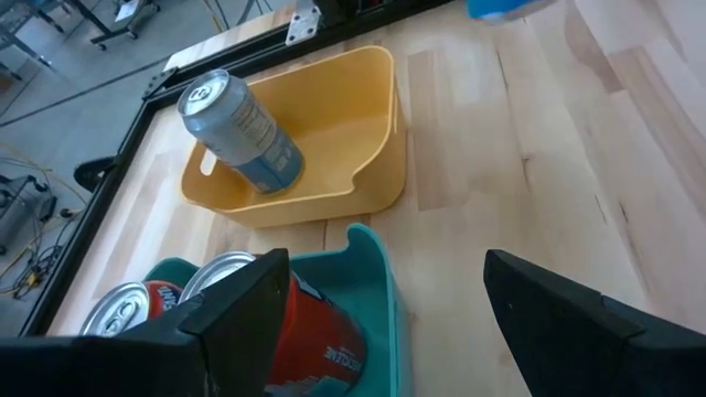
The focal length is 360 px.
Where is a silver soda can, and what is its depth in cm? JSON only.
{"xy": [228, 121], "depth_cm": 29.6}
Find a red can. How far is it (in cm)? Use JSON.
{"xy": [322, 352], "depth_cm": 19.7}
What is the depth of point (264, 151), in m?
0.331
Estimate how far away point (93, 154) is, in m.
2.780
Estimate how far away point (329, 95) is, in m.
0.366
